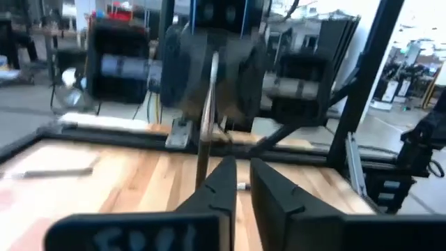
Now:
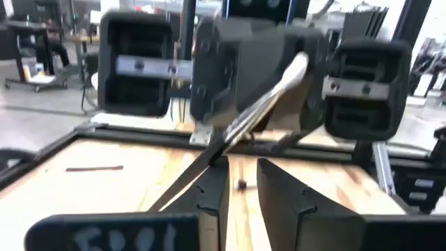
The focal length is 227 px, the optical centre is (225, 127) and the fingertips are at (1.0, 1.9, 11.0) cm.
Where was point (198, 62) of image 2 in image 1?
[166, 65]
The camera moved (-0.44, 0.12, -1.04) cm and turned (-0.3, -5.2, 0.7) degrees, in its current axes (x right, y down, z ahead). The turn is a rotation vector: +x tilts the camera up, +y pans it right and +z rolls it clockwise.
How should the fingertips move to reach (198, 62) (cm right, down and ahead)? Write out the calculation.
Same point in image 1: (166, 65)
Lens distortion: small, but the parallax is too slight for a reliable depth
Depth ~ 12.7 cm
Right of the camera = (x - centre x) * depth / focal length = (198 - 225) * 12.7 / 227 = -1.5 cm
Down from the camera = (y - centre y) * depth / focal length = (62 - 127) * 12.7 / 227 = -3.6 cm
Offset = (right, down, depth) - fingertips = (-1.5, -3.6, 12.7) - (1.0, 1.9, 11.0) = (-2.5, -5.5, 1.7) cm
Would closing now pinch that exact spot? no
